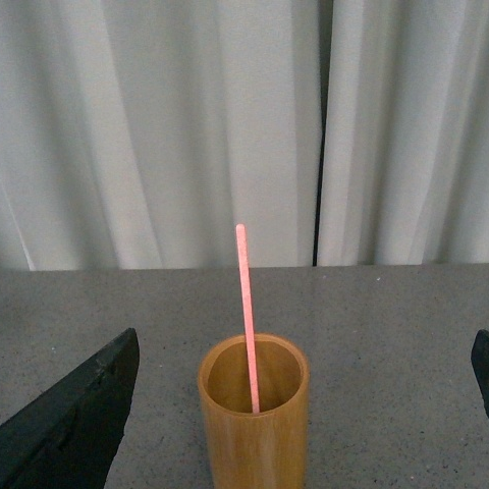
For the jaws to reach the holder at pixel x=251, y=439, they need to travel 17 mm to the left, 172 mm down and 92 mm forward.
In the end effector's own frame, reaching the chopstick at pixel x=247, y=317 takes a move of 22 mm to the left, 131 mm down and 168 mm forward.
